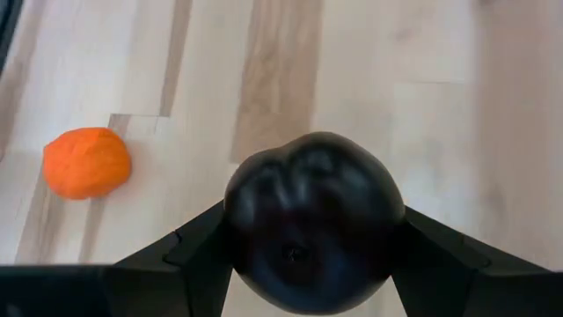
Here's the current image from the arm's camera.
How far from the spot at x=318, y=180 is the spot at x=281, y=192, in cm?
roughly 1.0 centimeters
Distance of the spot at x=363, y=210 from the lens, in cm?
Roughly 7.4 centimeters.
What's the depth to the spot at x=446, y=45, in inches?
About 6.5 inches from the camera.
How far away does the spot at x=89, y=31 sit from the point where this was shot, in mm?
210 millimeters or so.
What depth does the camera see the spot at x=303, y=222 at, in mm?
It's 73 millimeters away.
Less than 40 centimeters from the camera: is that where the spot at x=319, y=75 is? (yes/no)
yes
